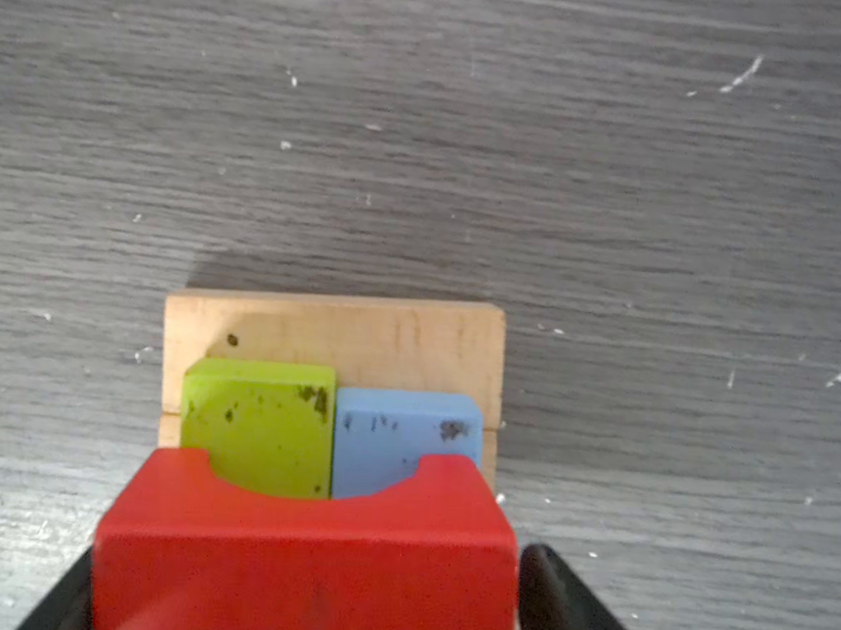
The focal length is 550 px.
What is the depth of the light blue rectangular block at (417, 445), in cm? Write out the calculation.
Real size ≈ 2.9 cm
Endpoints: (334, 442), (482, 448)
Size in pixels = √((482 - 334)² + (448 - 442)²) = 148 px
Depth = focal length · real size / size in pixels = 550 · 2.9 / 148 = 10.8 cm
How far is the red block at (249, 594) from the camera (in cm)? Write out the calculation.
Real size ≈ 5.9 cm
Endpoints: (93, 592), (514, 600)
Size in pixels = √((514 - 93)² + (600 - 592)²) = 421 px
Depth = focal length · real size / size in pixels = 550 · 5.9 / 421 = 7.7 cm
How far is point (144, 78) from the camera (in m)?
0.133
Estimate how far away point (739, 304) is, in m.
0.132
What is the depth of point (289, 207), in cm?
13.4
